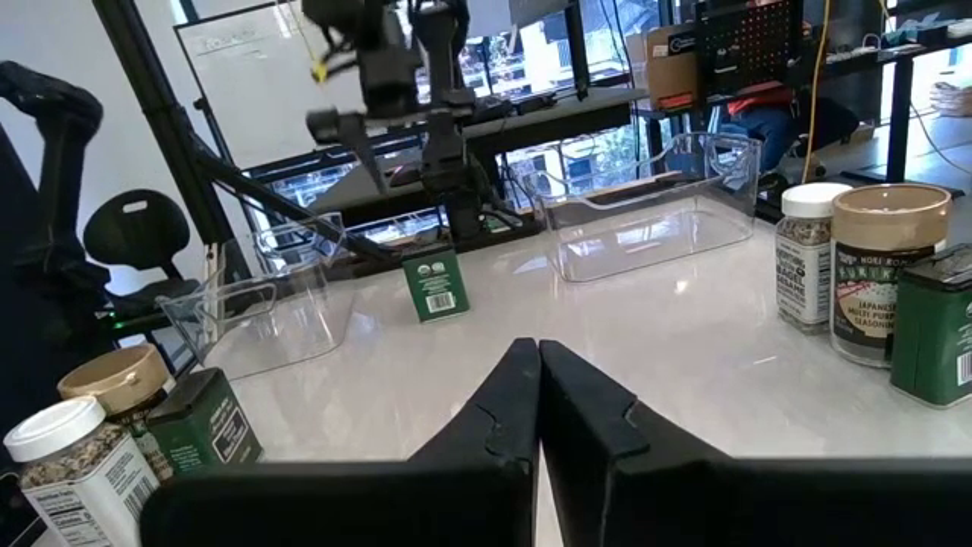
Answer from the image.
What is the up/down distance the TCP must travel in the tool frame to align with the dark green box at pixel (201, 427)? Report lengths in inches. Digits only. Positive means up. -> -5.9
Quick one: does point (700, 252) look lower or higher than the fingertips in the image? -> higher
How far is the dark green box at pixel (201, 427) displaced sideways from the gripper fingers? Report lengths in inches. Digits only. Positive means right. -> -7.9
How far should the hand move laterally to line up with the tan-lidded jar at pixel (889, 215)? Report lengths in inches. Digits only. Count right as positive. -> 8.8
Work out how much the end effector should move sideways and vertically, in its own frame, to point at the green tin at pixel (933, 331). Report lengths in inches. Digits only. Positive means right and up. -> (9.3, -2.7)
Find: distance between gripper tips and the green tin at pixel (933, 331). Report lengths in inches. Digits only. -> 11.3
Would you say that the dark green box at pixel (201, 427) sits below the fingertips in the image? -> yes
